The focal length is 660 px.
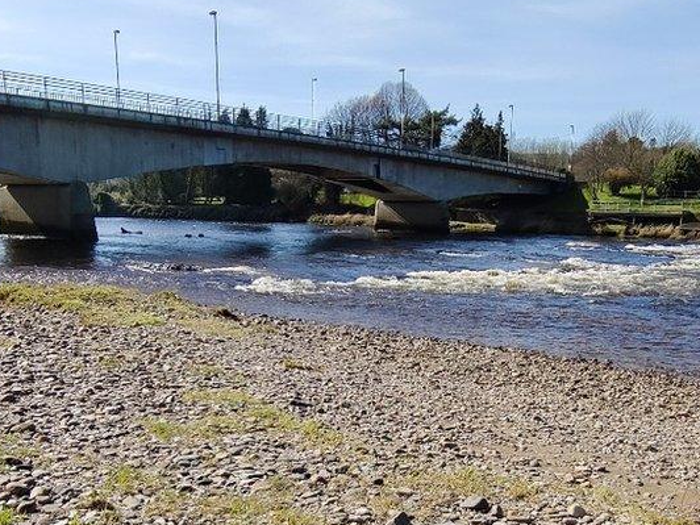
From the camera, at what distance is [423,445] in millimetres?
8905

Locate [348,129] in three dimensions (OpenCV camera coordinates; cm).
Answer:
(-21, -1313, 6621)

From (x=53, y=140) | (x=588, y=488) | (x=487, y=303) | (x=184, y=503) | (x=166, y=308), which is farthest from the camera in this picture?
(x=53, y=140)

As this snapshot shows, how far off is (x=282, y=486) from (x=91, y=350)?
7.31 metres

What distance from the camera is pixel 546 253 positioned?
4846 cm

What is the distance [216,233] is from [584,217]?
1593 inches

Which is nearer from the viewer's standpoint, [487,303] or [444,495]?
[444,495]

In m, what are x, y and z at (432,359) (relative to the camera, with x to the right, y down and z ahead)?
(1.90, 2.26, 15.23)

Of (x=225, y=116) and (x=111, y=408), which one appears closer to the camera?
(x=111, y=408)

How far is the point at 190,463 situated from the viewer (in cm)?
740

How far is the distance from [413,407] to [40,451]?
574 centimetres

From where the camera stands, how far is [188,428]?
861cm

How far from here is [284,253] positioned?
46.4 metres

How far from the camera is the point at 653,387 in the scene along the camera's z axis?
13.6 metres

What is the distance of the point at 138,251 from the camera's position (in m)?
43.9

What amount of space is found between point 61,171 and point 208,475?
41343 millimetres

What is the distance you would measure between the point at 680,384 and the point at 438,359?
5160 mm

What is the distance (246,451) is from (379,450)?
1.71m

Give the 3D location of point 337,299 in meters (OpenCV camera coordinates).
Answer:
(-0.51, 1.49, 26.50)

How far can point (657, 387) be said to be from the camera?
13.6 m

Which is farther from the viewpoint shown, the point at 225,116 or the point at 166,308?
the point at 225,116

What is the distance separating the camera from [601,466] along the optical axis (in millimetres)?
8786

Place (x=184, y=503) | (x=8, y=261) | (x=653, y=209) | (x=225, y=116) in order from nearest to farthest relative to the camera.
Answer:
(x=184, y=503) < (x=8, y=261) < (x=225, y=116) < (x=653, y=209)
